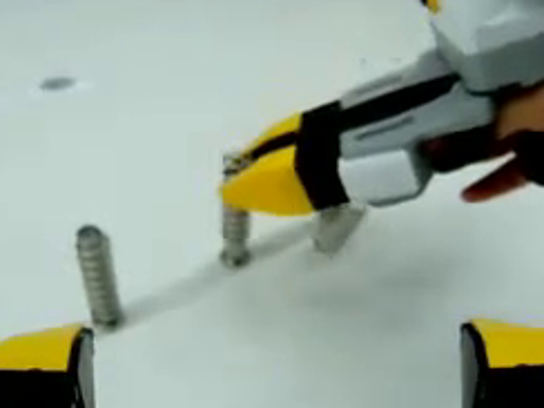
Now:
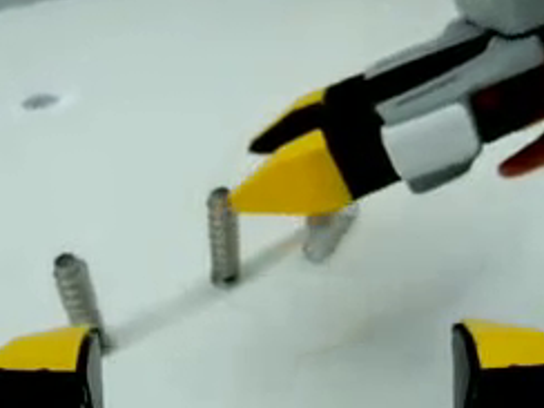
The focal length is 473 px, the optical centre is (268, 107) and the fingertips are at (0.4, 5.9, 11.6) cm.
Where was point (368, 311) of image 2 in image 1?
[372, 302]
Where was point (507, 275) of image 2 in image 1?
[505, 276]
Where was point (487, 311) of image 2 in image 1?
[490, 310]
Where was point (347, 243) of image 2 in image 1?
[355, 236]
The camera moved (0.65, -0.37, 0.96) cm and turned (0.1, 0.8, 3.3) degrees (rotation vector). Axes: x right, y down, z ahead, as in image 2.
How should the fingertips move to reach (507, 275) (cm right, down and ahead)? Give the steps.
In image 1: (505, 276)
Lens distortion: noticeable, but triangulation still works here
With the camera's turn undone = (505, 276) rotated by (-0.1, -0.8, -3.3) degrees = (506, 262)
Shift in y = 262 − 275 = -13 px
Pixels from centre = 262 − 107 = 155 px
Depth = (focal length × move down − pixels from centre × move ahead) ÷ shift = (473 × (-0.37) − 155 × 0.96) ÷ (-13) = (-175.01 − 148.8) ÷ (-13) = -323.81 ÷ (-13) = 24.9 cm
Right of the camera ≈ 14.5 cm
Down from the camera ≈ 10.3 cm
From the fingertips = (right, down, depth) − fingertips = (14.5, 10.3, 24.9) − (0.4, 5.9, 11.6) = (14.1, 4.4, 13.3) cm
If I closed now, would that point be between the fingertips? no
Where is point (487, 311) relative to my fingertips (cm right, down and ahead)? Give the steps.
In image 1: (490, 310)
Lens distortion: too large to triangulate
Depth ≈ 21.9 cm
Right of the camera ≈ 11.8 cm
Down from the camera ≈ 11.0 cm
From the fingertips = (right, down, depth) − fingertips = (11.8, 11.0, 21.9) − (0.4, 5.9, 11.6) = (11.4, 5.1, 10.3) cm
If I closed now, would that point be between the fingertips? no
